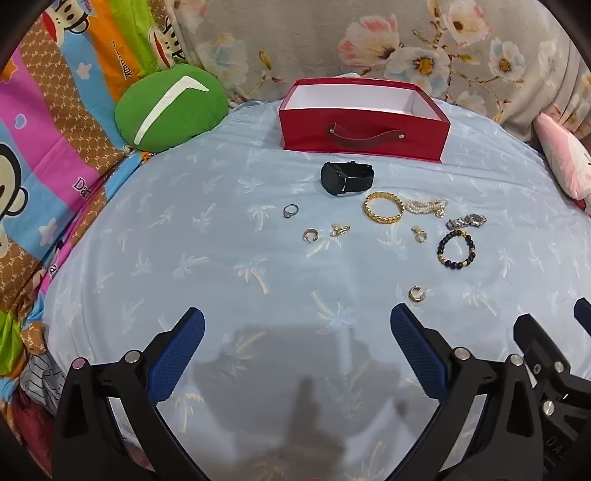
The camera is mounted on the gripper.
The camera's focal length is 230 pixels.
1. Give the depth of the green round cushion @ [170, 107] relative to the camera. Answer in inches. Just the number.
19.5
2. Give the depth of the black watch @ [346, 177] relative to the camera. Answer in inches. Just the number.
11.7
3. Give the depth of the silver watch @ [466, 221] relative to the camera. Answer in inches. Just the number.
10.4
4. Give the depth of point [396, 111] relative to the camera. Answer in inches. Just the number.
20.1
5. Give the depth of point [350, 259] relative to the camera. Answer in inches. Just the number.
9.8
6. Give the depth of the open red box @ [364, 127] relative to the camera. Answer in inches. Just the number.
14.1
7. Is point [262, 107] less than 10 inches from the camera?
No
